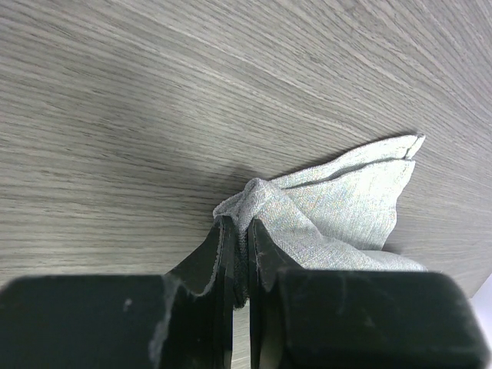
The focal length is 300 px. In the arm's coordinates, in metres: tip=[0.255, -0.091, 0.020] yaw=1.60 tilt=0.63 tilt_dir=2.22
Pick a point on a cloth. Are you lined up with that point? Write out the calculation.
Cloth: at (328, 214)
Where the gripper would land, going straight down: (229, 212)
Offset right in the picture ≈ 0.072 m
Offset up in the picture ≈ -0.025 m
Picture right, in the arm's axes = (cos(yaw), sin(yaw)) = (cos(1.60), sin(1.60)) = (-0.029, 1.000)
Picture up, in the arm's axes = (-sin(yaw), cos(yaw)) = (-1.000, -0.029)
Move = offset right · picture right + offset up · picture up = 0.072 · (-0.029, 1.000) + (-0.025) · (-1.000, -0.029) = (0.023, 0.073) m
Goal = tip + move = (0.255, -0.091) + (0.023, 0.073) = (0.278, -0.018) m
Distance to move = √(0.023² + 0.073²) = 0.077 m
Lined up (within 0.02 m)? 0.077 ≥ 0.02, so no
